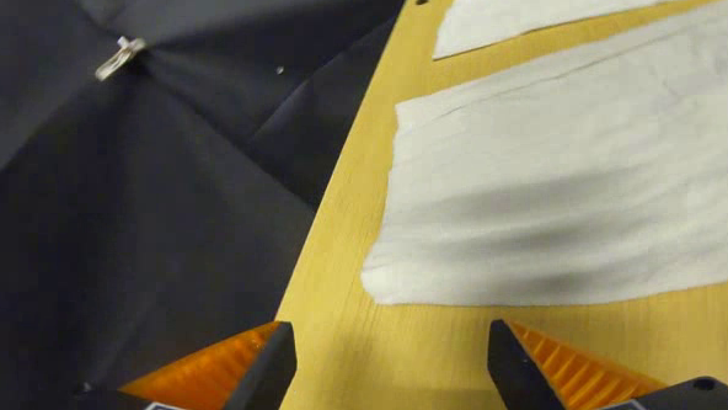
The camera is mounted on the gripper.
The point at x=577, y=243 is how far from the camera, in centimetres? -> approximately 18.7 cm
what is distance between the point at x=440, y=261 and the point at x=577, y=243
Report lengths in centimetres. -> approximately 8.0 cm
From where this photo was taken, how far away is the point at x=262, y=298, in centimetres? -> approximately 66.1 cm
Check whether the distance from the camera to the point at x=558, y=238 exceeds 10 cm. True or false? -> true
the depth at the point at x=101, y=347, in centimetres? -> approximately 45.3 cm
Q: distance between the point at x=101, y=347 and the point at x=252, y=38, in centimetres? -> approximately 61.5 cm
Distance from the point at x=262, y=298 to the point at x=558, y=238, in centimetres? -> approximately 57.0 cm
